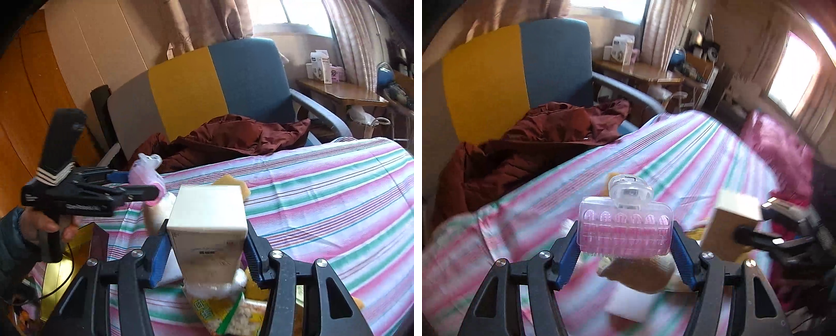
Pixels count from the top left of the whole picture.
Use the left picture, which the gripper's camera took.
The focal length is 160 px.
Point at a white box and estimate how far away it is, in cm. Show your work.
Pixel: (207, 228)
Opposite edges: (168, 234), (246, 234)
Span in pixels = 246 - 168 = 78 px
Real span ~ 4.9 cm
Depth = focal length * real span / span in pixels = 160 * 4.9 / 78 = 10.1 cm
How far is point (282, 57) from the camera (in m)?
0.704
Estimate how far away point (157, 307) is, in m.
0.184
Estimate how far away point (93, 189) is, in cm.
12.9
